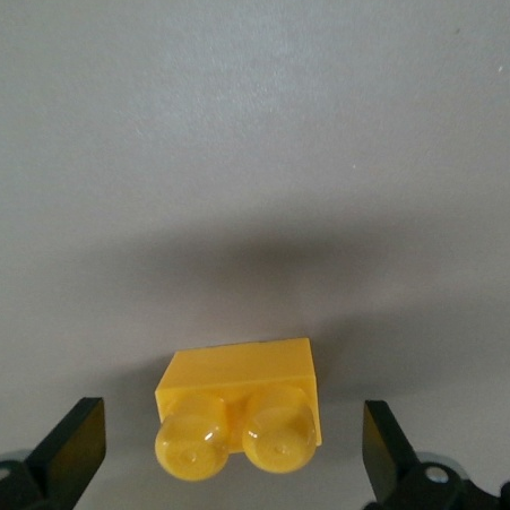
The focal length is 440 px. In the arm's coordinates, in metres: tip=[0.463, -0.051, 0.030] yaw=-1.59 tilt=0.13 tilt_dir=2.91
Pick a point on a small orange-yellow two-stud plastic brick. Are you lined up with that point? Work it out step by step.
Small orange-yellow two-stud plastic brick: at (235, 397)
Going straight down, the gripper lands at: (237, 401)
Error right in the image ≈ -0.001 m
Error up in the image ≈ 0.001 m
Image right, in the arm's axes = (cos(yaw), sin(yaw)) = (cos(-1.59), sin(-1.59)) = (-0.019, -1.000)
Image up, in the arm's axes = (-sin(yaw), cos(yaw)) = (1.000, -0.019)
Move = error right × image right + error up × image up = -0.001 × (-0.019, -1.000) + 0.001 × (1.000, -0.019) = (0.001, 0.001) m
Goal = tip + move = (0.463, -0.051) + (0.001, 0.001) = (0.464, -0.050) m
Length of the move = √(0.001² + 0.001²) = 0.001 m
Lined up (within 0.02 m)? 0.001 < 0.02, so yes
